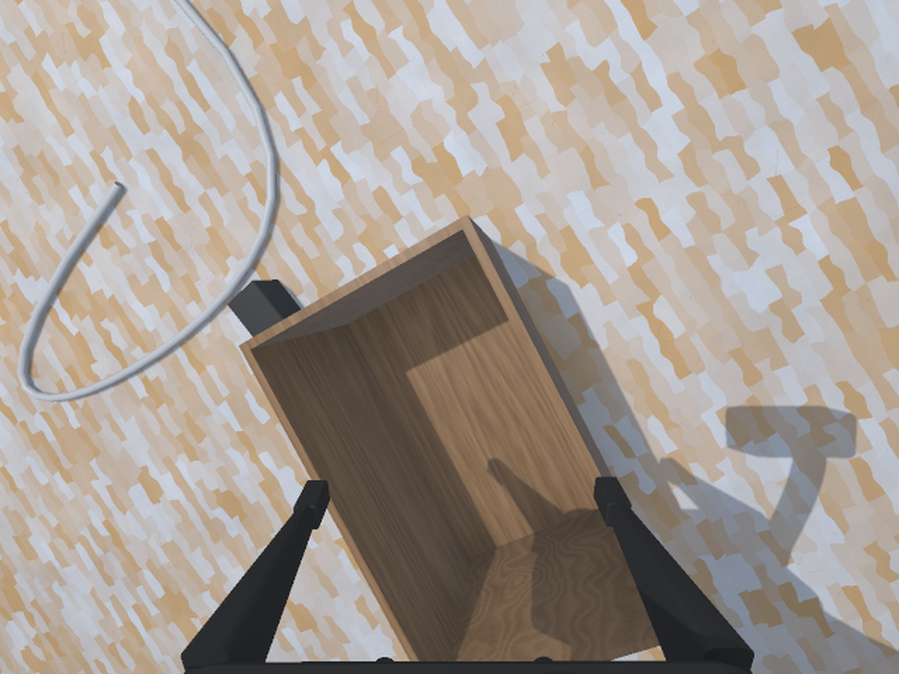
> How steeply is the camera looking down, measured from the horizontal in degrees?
77
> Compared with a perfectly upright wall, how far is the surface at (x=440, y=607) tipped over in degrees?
0
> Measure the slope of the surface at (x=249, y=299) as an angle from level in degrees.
0
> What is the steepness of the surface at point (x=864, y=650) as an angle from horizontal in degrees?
0
